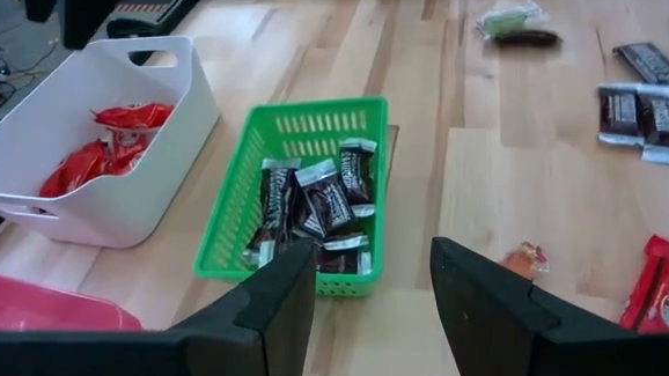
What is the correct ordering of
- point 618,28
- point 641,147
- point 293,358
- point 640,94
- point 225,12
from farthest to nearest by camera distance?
point 225,12 > point 618,28 > point 640,94 > point 641,147 > point 293,358

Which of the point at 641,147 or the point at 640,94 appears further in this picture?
the point at 640,94

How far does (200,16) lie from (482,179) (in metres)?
0.488

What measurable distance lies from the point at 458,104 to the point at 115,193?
29.8 centimetres

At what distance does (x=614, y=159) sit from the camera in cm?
28.2

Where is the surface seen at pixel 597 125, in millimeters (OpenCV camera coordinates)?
(218, -52, 304)

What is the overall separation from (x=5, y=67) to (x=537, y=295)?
11.731 ft

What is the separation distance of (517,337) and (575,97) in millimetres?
339

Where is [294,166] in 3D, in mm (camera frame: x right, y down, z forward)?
(-32, -17, 297)

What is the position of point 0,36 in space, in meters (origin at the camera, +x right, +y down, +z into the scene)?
(-2.673, -1.214, 3.010)

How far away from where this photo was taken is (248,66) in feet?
1.495

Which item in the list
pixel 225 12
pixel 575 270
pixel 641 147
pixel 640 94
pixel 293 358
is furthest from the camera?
pixel 225 12

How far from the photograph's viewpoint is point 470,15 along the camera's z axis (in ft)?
1.433

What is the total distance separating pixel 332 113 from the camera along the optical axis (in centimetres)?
30.0

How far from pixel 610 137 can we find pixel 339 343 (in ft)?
0.849

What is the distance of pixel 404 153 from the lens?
0.324 m

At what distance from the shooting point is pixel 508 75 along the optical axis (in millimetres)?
361

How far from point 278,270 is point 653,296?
0.236m

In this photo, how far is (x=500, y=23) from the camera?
402 millimetres

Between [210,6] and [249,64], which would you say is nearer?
[249,64]

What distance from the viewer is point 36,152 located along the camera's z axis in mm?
344

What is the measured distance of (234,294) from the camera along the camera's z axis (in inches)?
2.80
